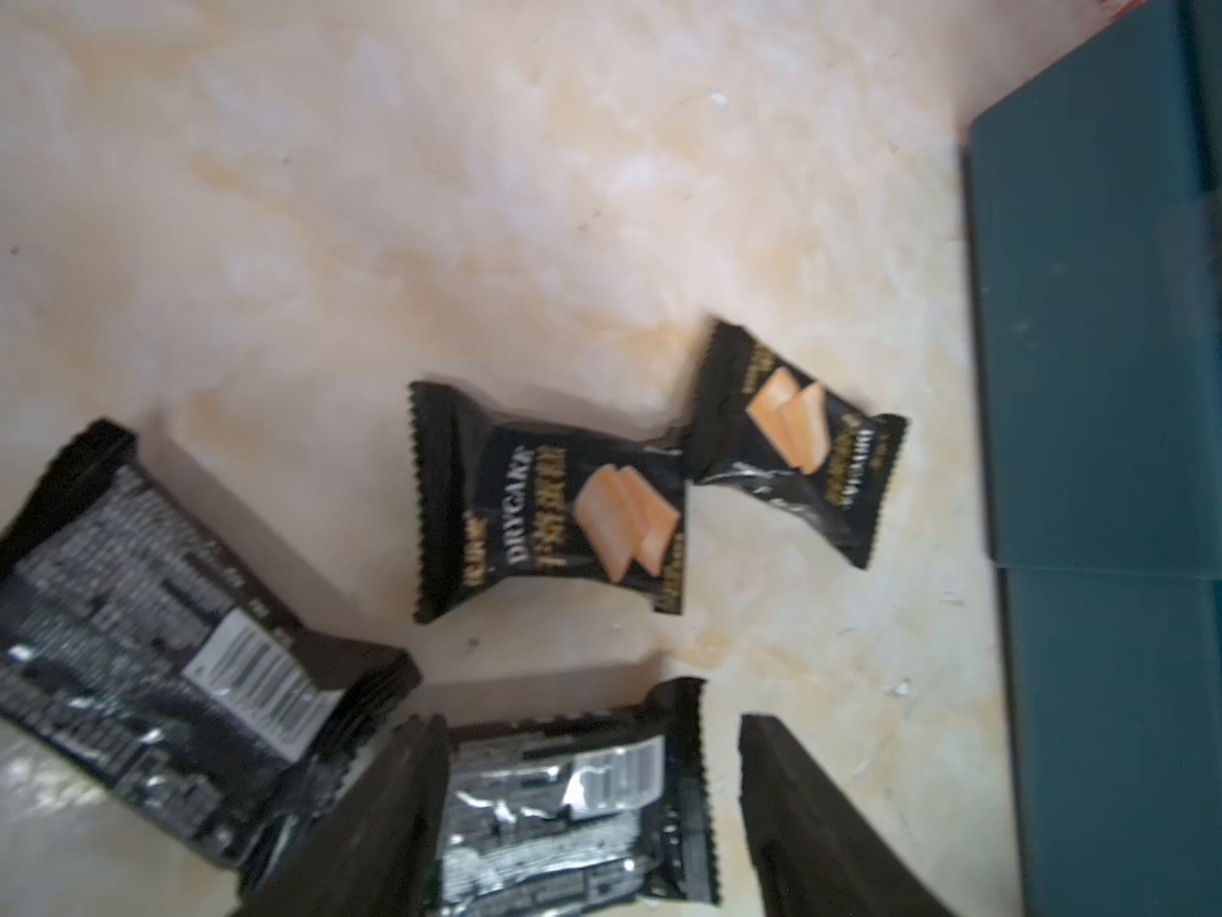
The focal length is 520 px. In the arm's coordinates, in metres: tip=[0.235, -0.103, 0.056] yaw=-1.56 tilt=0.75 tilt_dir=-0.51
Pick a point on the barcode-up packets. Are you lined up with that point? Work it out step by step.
Barcode-up packets: at (117, 636)
Where the gripper would land if lowered vertically: (513, 681)
Offset right in the image ≈ -0.080 m
Offset up in the image ≈ 0.018 m
Image right, in the arm's axes = (cos(yaw), sin(yaw)) = (cos(-1.56), sin(-1.56)) = (0.011, -1.000)
Image up, in the arm's axes = (-sin(yaw), cos(yaw)) = (1.000, 0.011)
Move = offset right × image right + offset up × image up = -0.080 × (0.011, -1.000) + 0.018 × (1.000, 0.011) = (0.017, 0.080) m
Goal = tip + move = (0.235, -0.103) + (0.017, 0.080) = (0.252, -0.023) m
Distance to move = √(0.017² + 0.080²) = 0.082 m
Lined up (within 0.02 m)? 0.082 ≥ 0.02, so no
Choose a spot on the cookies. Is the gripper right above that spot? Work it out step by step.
Cookies: at (545, 502)
Where the gripper would land if lowered vertically: (513, 681)
Offset right in the image ≈ 0.002 m
Offset up in the image ≈ 0.044 m
Image right, in the arm's axes = (cos(yaw), sin(yaw)) = (cos(-1.56), sin(-1.56)) = (0.011, -1.000)
Image up, in the arm's axes = (-sin(yaw), cos(yaw)) = (1.000, 0.011)
Move = offset right × image right + offset up × image up = 0.002 × (0.011, -1.000) + 0.044 × (1.000, 0.011) = (0.044, -0.002) m
Goal = tip + move = (0.235, -0.103) + (0.044, -0.002) = (0.279, -0.105) m
Distance to move = √(0.044² + (-0.002)²) = 0.044 m
Lined up (within 0.02 m)? 0.044 ≥ 0.02, so no
